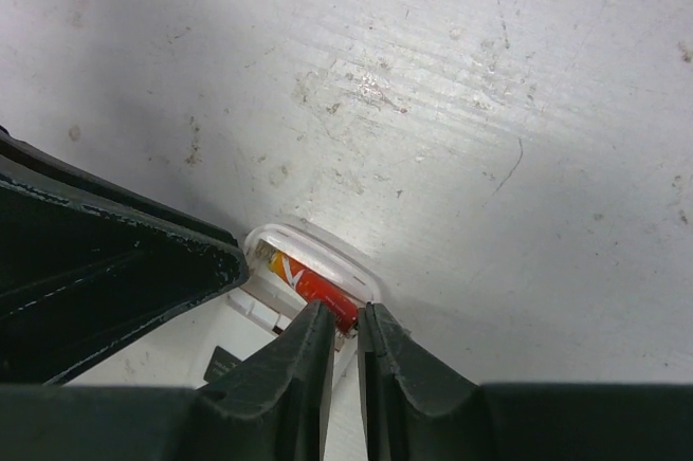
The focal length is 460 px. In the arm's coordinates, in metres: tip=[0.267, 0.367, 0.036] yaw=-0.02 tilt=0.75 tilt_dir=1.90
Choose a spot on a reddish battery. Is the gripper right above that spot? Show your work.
Reddish battery: at (312, 286)
Going straight down, the gripper lands at: (361, 294)
Error right in the picture ≈ -0.016 m
Error up in the picture ≈ 0.003 m
Picture right, in the arm's axes = (cos(yaw), sin(yaw)) = (cos(-0.02), sin(-0.02)) = (1.000, -0.020)
Picture up, in the arm's axes = (-sin(yaw), cos(yaw)) = (0.020, 1.000)
Move = error right × picture right + error up × picture up = -0.016 × (1.000, -0.020) + 0.003 × (0.020, 1.000) = (-0.016, 0.003) m
Target = tip + move = (0.267, 0.367) + (-0.016, 0.003) = (0.251, 0.370) m
Length of the move = √((-0.016)² + 0.003²) = 0.016 m
Lined up (within 0.02 m)? 0.016 < 0.02, so yes
